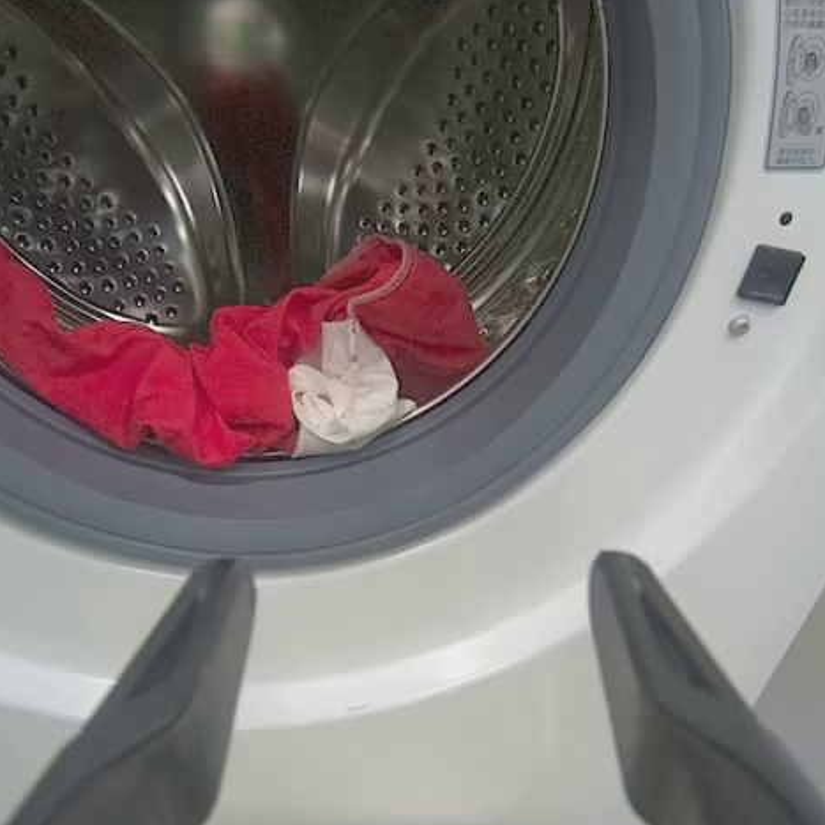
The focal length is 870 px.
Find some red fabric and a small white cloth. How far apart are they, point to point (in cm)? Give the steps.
Red fabric: at (195, 396), depth ≈ 37.9 cm
Small white cloth: at (352, 401), depth ≈ 39.7 cm
Gap in the image plane ≈ 6.7 cm
Depth gap = 39.7 - 37.9 = 1.8 cm
Total distance = √(gap in the image plane² + depth gap²) = √(6.7² + 1.8²) = 6.9 cm
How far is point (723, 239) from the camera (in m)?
0.312
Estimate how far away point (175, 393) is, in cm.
37.2
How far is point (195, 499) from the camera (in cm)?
35.7
